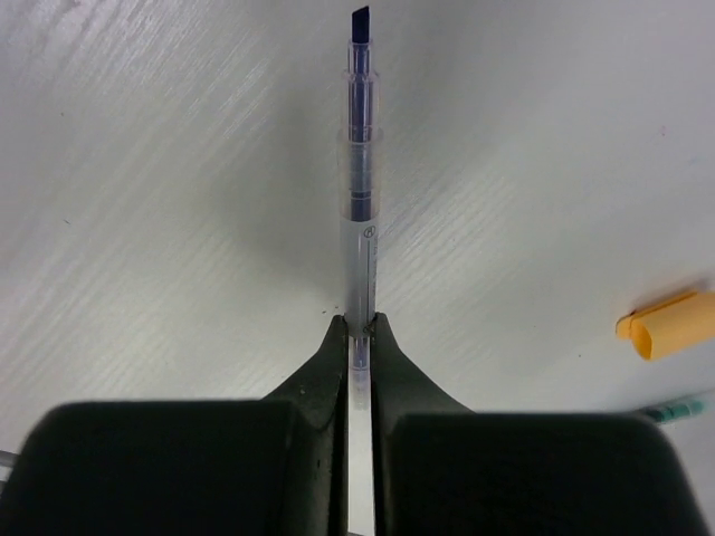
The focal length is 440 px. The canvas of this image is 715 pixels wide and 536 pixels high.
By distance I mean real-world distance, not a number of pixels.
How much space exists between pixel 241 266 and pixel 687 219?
17.9 cm

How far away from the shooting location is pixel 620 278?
0.19 meters

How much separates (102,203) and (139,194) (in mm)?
10

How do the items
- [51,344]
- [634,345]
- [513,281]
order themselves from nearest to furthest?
[51,344]
[513,281]
[634,345]

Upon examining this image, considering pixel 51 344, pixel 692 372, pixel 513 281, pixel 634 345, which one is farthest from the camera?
pixel 692 372

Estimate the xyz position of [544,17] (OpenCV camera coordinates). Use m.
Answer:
(0.051, -0.071, 0.122)

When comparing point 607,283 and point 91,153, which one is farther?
point 607,283

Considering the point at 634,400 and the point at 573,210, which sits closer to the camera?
the point at 573,210

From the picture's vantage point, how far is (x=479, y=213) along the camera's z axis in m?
0.15

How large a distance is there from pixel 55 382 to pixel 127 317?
1.58 inches

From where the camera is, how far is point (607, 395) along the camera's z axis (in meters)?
0.24

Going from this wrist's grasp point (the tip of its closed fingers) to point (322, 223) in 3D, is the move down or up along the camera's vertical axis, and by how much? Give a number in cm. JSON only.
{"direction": "up", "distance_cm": 3.4}

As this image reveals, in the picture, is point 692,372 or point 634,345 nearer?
point 634,345

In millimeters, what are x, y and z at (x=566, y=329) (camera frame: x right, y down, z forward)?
(94, 28, 202)

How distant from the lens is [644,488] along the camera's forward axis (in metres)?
0.03

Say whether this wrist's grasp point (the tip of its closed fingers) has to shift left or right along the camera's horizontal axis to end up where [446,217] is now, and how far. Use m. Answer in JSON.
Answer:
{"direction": "right", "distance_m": 0.030}

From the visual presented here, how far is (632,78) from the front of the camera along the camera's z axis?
0.14 metres

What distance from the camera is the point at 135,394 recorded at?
166 mm

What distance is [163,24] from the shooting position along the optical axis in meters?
0.10

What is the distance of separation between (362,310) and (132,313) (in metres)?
0.08

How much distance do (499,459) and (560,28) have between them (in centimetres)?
13.3

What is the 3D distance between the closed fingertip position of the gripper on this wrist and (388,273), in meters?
0.02

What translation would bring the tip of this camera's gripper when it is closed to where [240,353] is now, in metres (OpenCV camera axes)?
(-0.045, 0.013, 0.017)

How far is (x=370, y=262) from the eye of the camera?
12.2cm

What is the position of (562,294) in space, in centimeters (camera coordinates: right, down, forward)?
(8.6, 1.0, 18.8)

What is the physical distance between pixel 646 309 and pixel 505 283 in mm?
83

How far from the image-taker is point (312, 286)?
0.513 feet
